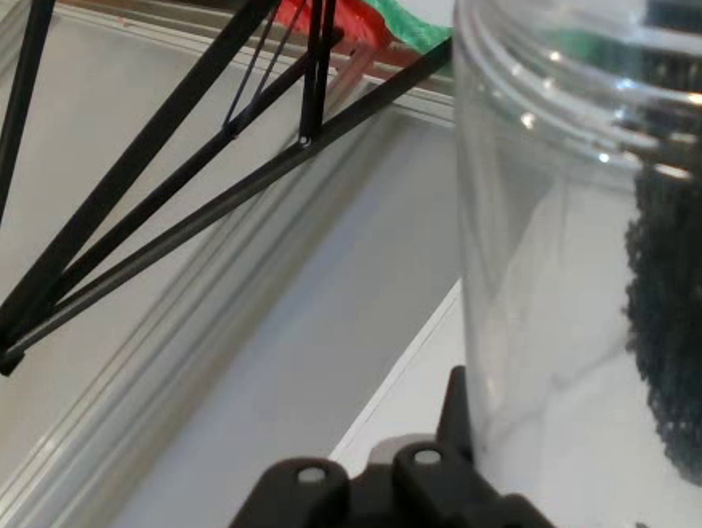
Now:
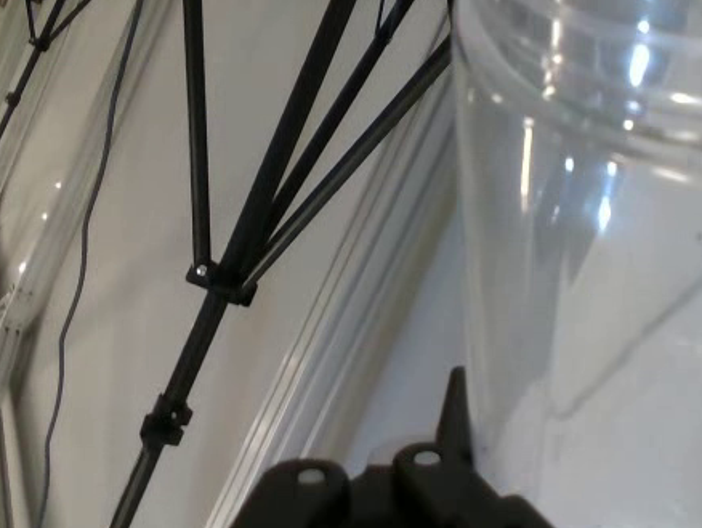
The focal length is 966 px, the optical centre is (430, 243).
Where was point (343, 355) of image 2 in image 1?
[104, 449]
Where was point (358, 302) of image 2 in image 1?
[135, 395]
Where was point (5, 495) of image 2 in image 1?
out of view
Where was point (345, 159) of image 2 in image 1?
[156, 241]
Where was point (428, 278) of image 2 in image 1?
[217, 384]
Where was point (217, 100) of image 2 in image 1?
[42, 156]
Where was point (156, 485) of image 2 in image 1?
out of view
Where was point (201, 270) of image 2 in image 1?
out of view
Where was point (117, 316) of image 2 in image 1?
out of view
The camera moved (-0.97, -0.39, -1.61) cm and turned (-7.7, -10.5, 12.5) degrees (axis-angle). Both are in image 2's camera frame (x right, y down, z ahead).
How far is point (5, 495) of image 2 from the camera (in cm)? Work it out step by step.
Same point in image 1: out of view, so can't triangulate
Depth by eye ≈ 270.3 cm
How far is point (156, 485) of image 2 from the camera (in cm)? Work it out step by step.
Same point in image 1: out of view, so can't triangulate
Depth by eye ≈ 165.1 cm
